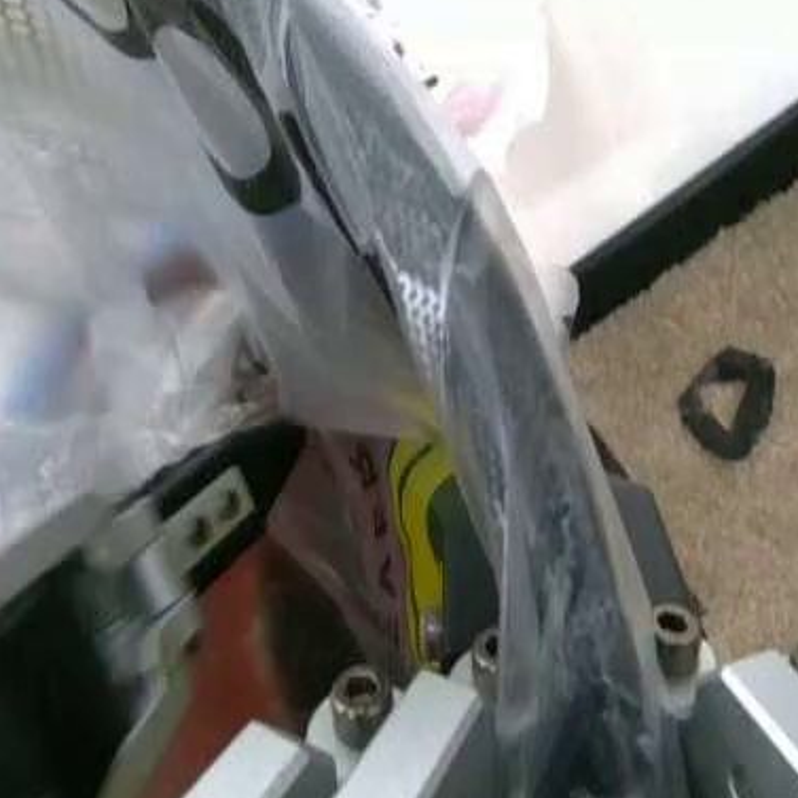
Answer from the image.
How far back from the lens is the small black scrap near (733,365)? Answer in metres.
around 0.488 metres
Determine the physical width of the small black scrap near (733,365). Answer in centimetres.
around 5.7 centimetres
